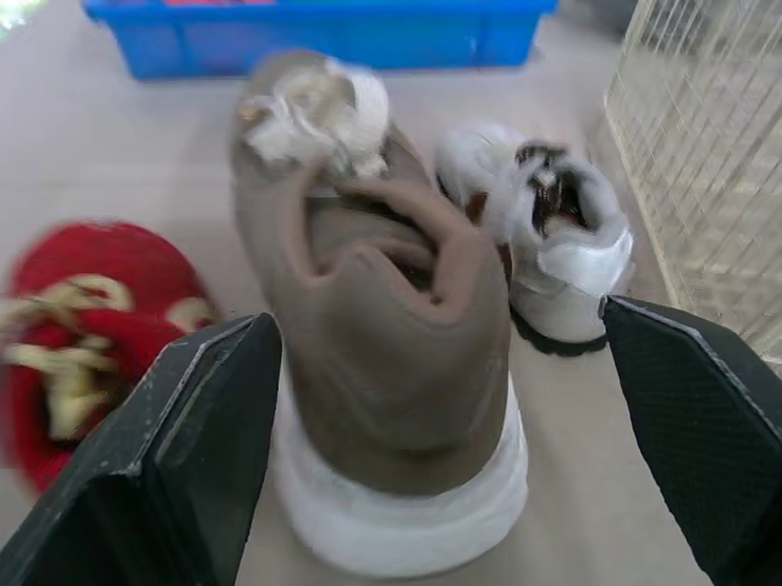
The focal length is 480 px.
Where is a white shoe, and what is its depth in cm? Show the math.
Location: (571, 259)
Endpoints: (506, 251), (613, 193)
Span in the image = sqrt((613 - 506)^2 + (251 - 193)^2) = 122 px
Real span ≈ 4.7 cm
Distance from the camera = focal length * real span / span in the image = 480 * 4.7 / 122 = 18.5 cm
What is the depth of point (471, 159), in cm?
25.8
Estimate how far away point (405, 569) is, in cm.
12.6
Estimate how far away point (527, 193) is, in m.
0.194
